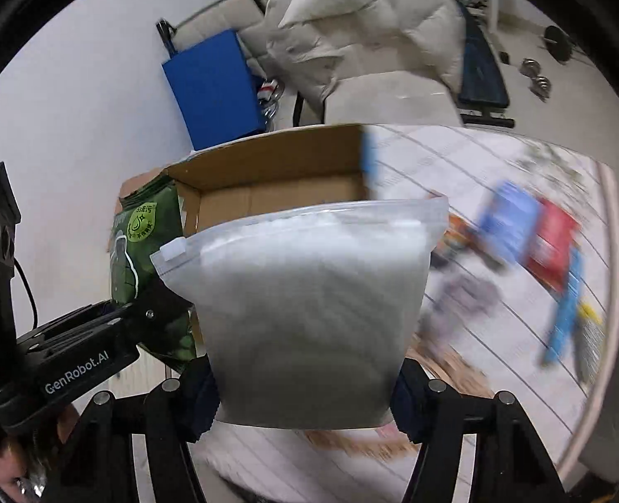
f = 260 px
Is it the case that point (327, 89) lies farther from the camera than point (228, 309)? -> Yes
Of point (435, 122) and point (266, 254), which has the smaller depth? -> point (266, 254)
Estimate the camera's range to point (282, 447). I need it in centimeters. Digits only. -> 28.8
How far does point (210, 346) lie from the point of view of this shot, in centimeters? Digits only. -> 8.1
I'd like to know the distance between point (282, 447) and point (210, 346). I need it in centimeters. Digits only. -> 32.5
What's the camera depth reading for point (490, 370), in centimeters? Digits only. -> 21.7
